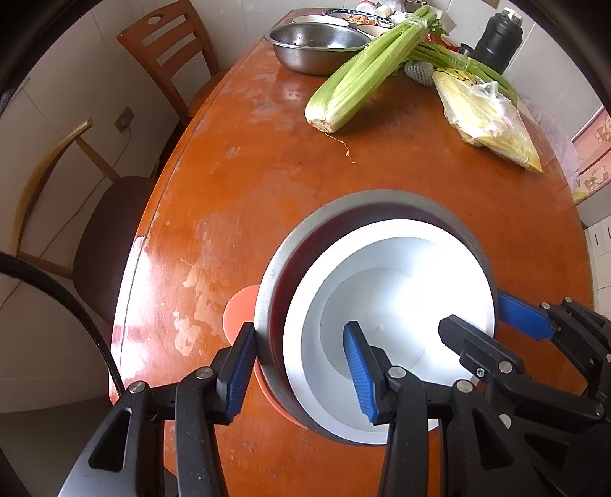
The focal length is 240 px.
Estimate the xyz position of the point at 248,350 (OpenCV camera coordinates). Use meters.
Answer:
(-0.024, 0.037, 0.097)

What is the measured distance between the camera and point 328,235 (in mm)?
111

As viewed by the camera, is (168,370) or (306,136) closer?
(168,370)

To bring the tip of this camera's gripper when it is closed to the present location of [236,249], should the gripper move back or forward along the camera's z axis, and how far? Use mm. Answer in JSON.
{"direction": "forward", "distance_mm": 70}

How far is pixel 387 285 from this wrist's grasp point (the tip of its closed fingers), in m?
0.06

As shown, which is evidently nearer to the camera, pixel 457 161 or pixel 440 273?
pixel 440 273

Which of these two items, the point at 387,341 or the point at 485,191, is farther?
the point at 485,191

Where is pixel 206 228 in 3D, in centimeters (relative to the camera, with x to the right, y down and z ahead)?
(-9.1, -3.6, 20.6)

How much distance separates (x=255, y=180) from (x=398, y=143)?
175mm

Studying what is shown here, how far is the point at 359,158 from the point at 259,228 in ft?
0.43

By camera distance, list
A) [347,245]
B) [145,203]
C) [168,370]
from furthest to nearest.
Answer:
[145,203] → [168,370] → [347,245]

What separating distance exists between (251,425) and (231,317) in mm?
102

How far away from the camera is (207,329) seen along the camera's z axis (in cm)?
18.2

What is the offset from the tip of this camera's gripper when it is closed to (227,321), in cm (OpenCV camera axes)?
(-5.0, 0.1, 1.5)

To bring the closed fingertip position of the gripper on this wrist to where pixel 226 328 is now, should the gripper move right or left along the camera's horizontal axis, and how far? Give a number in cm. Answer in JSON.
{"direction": "left", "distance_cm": 5.0}

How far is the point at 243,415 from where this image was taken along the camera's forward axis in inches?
6.46

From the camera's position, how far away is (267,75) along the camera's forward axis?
10.85 inches

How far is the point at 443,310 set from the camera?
0.388ft

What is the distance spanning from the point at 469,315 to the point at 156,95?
135.3cm

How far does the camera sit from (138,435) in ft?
0.14

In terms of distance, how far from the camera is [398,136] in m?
0.24

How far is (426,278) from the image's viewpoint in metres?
0.12

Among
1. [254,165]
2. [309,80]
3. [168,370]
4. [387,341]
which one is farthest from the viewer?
[309,80]

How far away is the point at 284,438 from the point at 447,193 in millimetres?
301

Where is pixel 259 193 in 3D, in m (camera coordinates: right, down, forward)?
(-0.043, -0.071, 0.216)

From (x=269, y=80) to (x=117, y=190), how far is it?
0.63 metres

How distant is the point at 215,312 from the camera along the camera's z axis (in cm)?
18.7
